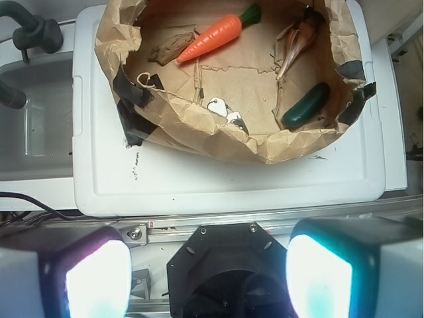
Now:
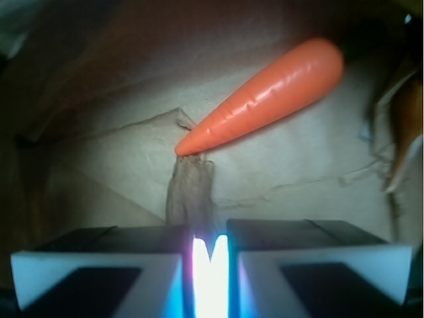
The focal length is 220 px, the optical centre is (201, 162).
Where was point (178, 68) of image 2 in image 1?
[200, 9]
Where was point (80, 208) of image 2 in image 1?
[143, 57]
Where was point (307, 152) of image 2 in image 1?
[245, 55]
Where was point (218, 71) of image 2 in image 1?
[216, 14]
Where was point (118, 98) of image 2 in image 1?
[172, 15]
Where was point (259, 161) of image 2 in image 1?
[224, 54]
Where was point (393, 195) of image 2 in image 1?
[278, 80]
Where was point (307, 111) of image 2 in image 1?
[249, 39]
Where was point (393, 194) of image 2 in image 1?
[278, 80]
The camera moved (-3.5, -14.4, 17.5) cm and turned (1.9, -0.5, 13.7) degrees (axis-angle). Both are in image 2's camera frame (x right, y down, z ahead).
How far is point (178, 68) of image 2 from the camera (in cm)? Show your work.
Match in image 1: (200, 9)
Lens distortion: too large to triangulate
Depth by eye ≈ 12.8 cm
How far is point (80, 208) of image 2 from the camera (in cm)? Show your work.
Match in image 1: (143, 57)
Lens distortion: small
Without the rotation = (143, 57) rotated by (-1.9, 0.5, -13.7) degrees = (124, 82)
Shift in y = 82 − 208 = -126 px
Pixels from centre = 82 − 162 = -80 px
Depth = (focal length × move down − pixels from centre × move ahead) / shift = (220 × (-14.4) − (-80) × 17.5) / (-126) = (-3168 − (-1400)) / (-126) = -1768 / (-126) = 14.0 cm
